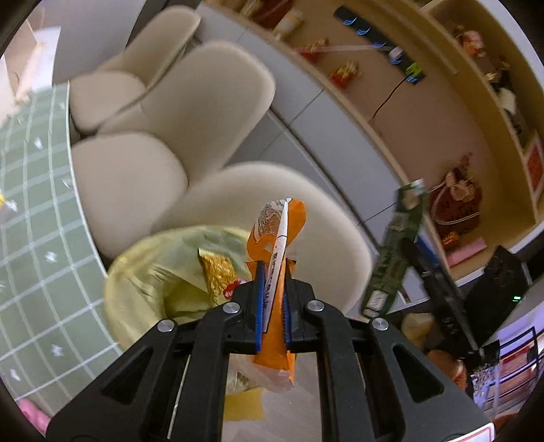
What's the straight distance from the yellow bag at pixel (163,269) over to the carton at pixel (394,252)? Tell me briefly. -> Just about 0.246 m.
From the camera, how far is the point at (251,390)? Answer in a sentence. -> The camera is 0.192 m from the point at (251,390).
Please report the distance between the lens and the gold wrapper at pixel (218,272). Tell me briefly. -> About 0.262 m from the camera.
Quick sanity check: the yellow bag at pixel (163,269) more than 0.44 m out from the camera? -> No.
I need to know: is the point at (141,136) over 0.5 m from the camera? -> Yes.
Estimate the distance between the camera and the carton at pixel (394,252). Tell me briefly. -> 0.172 m, roughly.
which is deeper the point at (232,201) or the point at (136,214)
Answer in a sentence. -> The point at (136,214) is the more distant one.
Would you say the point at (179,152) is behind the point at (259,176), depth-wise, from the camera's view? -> Yes.
